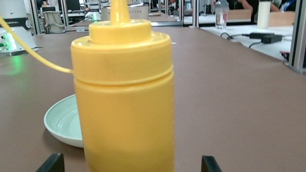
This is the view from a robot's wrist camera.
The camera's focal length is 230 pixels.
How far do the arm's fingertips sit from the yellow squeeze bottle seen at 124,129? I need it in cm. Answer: Roughly 4.8 cm.
